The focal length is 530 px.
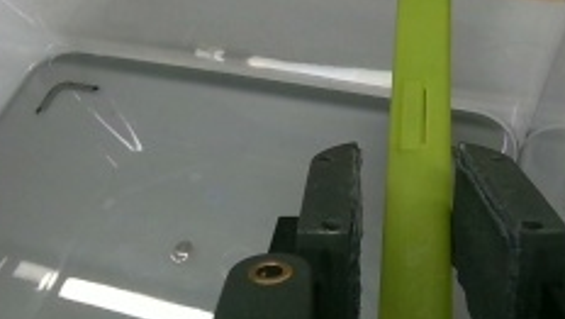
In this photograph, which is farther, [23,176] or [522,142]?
[23,176]

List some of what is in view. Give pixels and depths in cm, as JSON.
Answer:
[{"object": "case", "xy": [420, 217], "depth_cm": 10.8}]

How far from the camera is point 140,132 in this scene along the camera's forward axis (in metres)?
0.235

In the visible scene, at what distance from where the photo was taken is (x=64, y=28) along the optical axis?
280mm

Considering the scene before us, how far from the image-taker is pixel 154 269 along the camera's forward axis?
7.88 inches

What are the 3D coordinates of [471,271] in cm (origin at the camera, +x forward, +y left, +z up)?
(8.7, -3.2, -1.9)

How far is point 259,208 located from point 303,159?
2.6 centimetres

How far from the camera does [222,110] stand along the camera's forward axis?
232 mm

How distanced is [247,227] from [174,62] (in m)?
0.095

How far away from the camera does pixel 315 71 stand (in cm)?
23.2

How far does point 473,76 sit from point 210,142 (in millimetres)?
113

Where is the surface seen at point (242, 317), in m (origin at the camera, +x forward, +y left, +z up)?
(0.063, 0.004, -0.018)

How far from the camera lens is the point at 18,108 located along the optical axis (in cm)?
25.7

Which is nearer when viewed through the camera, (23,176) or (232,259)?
(232,259)

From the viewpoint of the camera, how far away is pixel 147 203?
0.215m

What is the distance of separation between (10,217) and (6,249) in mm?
13

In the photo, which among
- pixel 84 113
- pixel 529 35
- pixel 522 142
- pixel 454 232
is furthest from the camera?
pixel 84 113

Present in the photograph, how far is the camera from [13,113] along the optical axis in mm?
256
